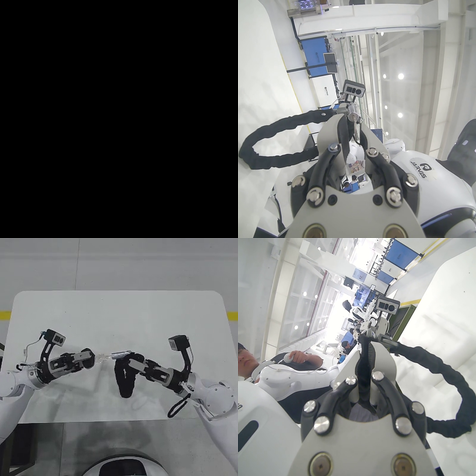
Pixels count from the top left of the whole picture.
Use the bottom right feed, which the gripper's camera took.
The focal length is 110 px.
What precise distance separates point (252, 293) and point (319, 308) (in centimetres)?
316.0

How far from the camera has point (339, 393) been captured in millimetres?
77

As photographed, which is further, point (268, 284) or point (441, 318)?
point (268, 284)

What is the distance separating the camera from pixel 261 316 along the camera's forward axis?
12.117 feet

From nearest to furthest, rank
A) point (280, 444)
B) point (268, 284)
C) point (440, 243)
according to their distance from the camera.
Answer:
1. point (280, 444)
2. point (440, 243)
3. point (268, 284)

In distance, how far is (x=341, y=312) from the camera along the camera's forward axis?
6.099 meters

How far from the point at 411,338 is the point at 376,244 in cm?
663.8

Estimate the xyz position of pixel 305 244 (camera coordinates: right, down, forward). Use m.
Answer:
(-1.686, -3.663, 3.215)

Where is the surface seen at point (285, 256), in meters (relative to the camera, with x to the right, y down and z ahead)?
(-2.347, -3.277, 3.277)

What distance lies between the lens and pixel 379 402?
88 millimetres

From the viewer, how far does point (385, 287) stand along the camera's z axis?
198.43 inches

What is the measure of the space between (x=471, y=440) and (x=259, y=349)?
575.7 cm

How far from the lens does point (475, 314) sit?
23.8cm

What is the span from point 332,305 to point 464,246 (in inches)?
230.36

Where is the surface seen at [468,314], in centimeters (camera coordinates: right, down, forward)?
(30.9, -11.8, 26.0)

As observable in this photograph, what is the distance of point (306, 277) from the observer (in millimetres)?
4529

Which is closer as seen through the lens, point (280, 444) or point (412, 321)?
point (280, 444)

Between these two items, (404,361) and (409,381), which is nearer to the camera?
(409,381)

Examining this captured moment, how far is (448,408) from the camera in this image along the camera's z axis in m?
0.234

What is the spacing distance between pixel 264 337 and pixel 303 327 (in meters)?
2.004

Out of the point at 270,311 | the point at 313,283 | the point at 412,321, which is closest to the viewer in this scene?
the point at 412,321

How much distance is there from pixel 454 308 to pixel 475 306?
7.1 centimetres

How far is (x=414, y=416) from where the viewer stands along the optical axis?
0.063 m
